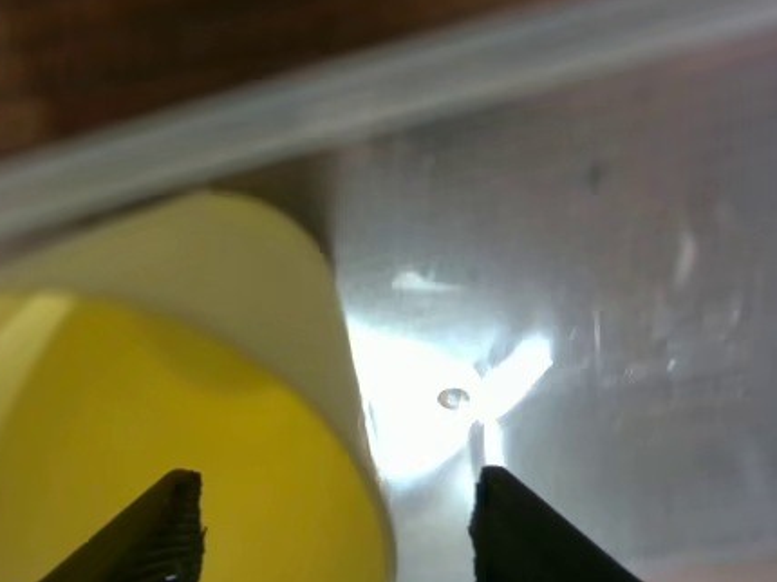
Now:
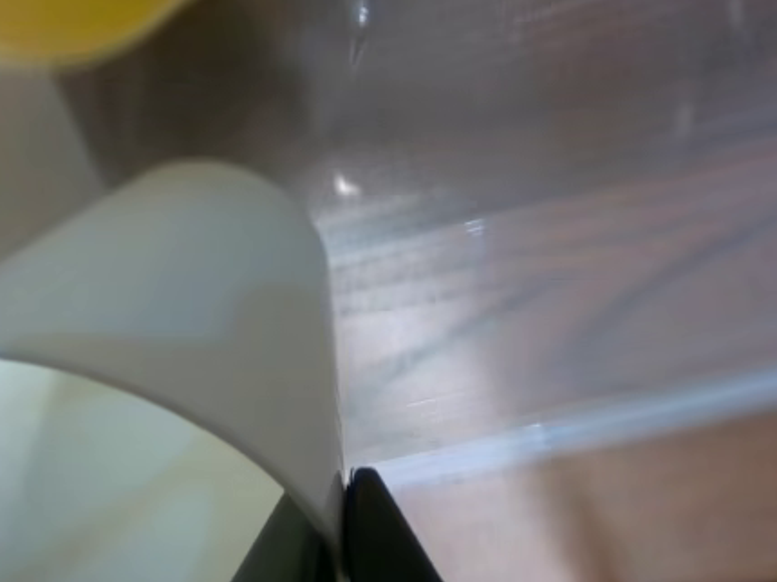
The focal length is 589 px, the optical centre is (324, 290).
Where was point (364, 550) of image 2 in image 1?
on the gripper
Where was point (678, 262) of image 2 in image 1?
out of view
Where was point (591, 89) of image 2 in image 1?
[688, 477]
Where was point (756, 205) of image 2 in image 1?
out of view
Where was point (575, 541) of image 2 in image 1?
out of view
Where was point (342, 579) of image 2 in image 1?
on the gripper
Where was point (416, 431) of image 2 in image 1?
out of view
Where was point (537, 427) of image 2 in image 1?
out of view
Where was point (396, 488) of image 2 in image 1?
out of view
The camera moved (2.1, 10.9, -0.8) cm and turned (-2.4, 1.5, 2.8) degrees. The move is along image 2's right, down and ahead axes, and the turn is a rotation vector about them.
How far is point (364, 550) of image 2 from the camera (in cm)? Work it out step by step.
Match in image 1: it moves with the camera, so can't triangulate
Depth ≈ 6.6 cm
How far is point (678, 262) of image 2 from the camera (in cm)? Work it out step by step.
Match in image 1: out of view, so can't triangulate
Depth ≈ 21.5 cm
